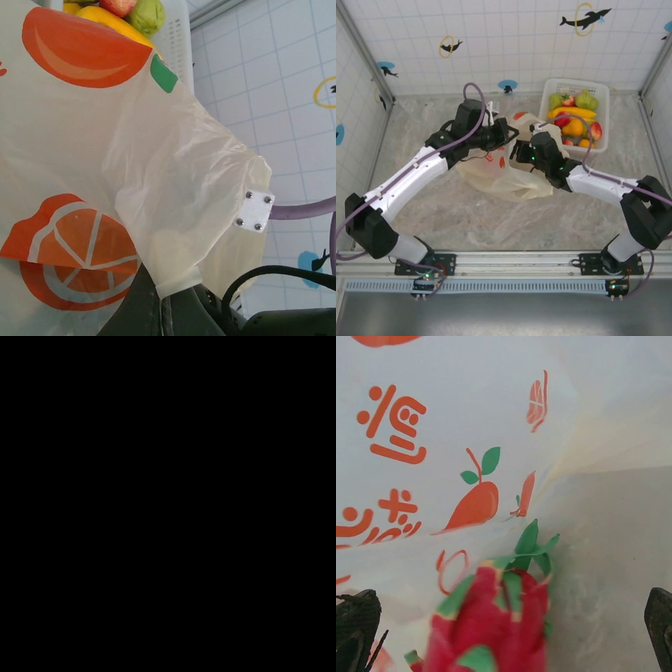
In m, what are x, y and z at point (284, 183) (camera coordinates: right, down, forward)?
(0.274, 0.037, 0.657)

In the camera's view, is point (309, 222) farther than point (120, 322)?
Yes

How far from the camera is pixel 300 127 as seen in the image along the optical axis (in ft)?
2.07

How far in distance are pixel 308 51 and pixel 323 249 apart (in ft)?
1.43

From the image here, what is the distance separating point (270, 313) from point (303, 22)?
662 mm

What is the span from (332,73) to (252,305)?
58.8 cm

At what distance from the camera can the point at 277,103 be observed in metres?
0.66

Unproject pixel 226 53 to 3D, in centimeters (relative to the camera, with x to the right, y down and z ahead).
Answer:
(15.2, -30.1, 72.3)

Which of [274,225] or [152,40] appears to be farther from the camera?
[274,225]

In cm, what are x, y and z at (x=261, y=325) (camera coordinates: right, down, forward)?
(4.8, 8.0, 14.0)

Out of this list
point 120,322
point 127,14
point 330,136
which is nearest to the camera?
point 120,322

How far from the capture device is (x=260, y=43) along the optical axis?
672 mm

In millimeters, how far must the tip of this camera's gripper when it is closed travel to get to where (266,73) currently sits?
673

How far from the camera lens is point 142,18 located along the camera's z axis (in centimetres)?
42.0

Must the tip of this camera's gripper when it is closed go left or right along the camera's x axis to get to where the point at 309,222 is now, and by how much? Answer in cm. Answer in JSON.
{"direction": "right", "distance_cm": 32.3}

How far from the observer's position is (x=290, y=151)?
2.120 ft

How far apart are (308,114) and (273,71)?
0.431 ft

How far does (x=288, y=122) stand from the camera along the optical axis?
64.6 cm

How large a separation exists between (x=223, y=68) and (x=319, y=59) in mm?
222

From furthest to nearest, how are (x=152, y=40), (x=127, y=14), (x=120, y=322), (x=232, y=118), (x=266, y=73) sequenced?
(x=232, y=118) > (x=266, y=73) > (x=152, y=40) > (x=127, y=14) > (x=120, y=322)

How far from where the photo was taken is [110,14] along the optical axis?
39.1 centimetres

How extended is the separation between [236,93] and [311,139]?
0.21 meters

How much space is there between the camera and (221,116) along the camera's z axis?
74.1 centimetres

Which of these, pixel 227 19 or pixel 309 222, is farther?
pixel 227 19

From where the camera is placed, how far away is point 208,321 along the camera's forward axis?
5.5cm

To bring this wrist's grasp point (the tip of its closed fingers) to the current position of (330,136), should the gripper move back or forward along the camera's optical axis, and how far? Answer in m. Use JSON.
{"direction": "forward", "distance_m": 0.502}

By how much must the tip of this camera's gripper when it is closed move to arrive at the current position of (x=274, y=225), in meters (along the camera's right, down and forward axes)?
(0.262, 0.107, 0.580)
